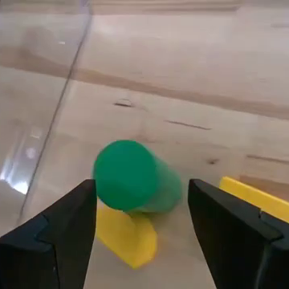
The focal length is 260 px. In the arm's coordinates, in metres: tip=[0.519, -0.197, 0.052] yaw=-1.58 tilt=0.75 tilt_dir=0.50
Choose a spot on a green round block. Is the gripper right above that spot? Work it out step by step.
Green round block: pixel (136, 177)
Where the gripper would land: (145, 188)
Gap right in the picture ≈ -0.003 m
Gap up in the picture ≈ 0.005 m
Picture right, in the arm's axes = (cos(yaw), sin(yaw)) = (cos(-1.58), sin(-1.58)) = (-0.009, -1.000)
Picture up, in the arm's axes = (-sin(yaw), cos(yaw)) = (1.000, -0.009)
Move = gap right × picture right + gap up × picture up = -0.003 × (-0.009, -1.000) + 0.005 × (1.000, -0.009) = (0.005, 0.003) m
Goal = tip + move = (0.519, -0.197) + (0.005, 0.003) = (0.524, -0.194) m
Length of the move = √(0.005² + 0.003²) = 0.006 m
Lined up (within 0.02 m)? 0.006 < 0.02, so yes
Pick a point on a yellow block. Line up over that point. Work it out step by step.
Yellow block: pixel (124, 236)
Where the gripper would land: (145, 188)
Gap right in the picture ≈ -0.030 m
Gap up in the picture ≈ -0.021 m
Picture right, in the arm's axes = (cos(yaw), sin(yaw)) = (cos(-1.58), sin(-1.58)) = (-0.009, -1.000)
Picture up, in the arm's axes = (-sin(yaw), cos(yaw)) = (1.000, -0.009)
Move = gap right × picture right + gap up × picture up = -0.030 × (-0.009, -1.000) + (-0.021) × (1.000, -0.009) = (-0.021, 0.030) m
Goal = tip + move = (0.519, -0.197) + (-0.021, 0.030) = (0.498, -0.167) m
Length of the move = √((-0.021)² + 0.030²) = 0.037 m
Already lined up (within 0.02 m)? 0.037 ≥ 0.02, so no
